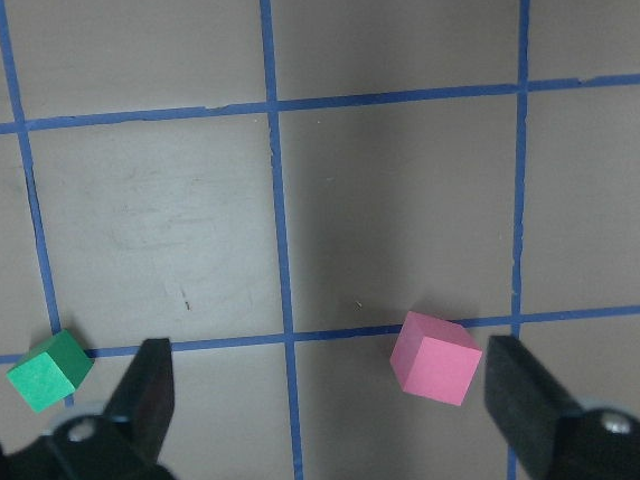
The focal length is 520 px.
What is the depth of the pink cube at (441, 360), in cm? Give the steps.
True size ≈ 7.9 cm
Endpoints: (395, 346), (474, 371)
Size in pixels = √((474 - 395)² + (371 - 346)²) = 83 px
Depth = focal length · true size / size in pixels = 520 · 7.9 / 83 = 49.5 cm
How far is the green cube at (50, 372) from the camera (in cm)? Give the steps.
True size ≈ 5.6 cm
Endpoints: (33, 349), (68, 394)
Size in pixels = √((68 - 33)² + (394 - 349)²) = 57 px
Depth = focal length · true size / size in pixels = 520 · 5.6 / 57 = 51.1 cm
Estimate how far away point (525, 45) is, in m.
0.487
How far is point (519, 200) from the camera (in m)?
0.520
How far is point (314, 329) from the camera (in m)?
0.544
